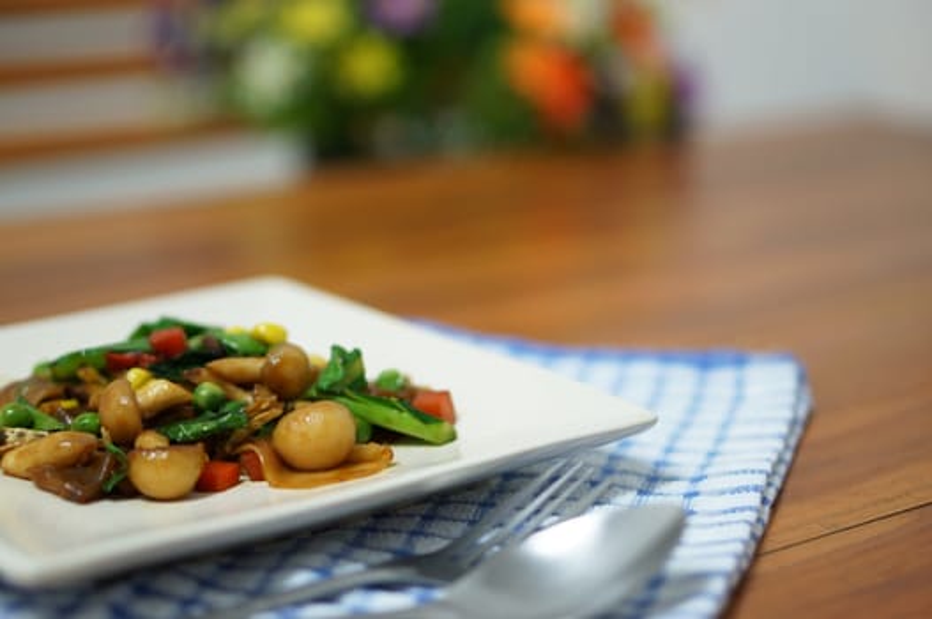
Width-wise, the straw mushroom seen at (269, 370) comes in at 1.7 cm.
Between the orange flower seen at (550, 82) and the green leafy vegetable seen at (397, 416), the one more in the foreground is the green leafy vegetable.
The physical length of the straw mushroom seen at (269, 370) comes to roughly 3.9 cm.
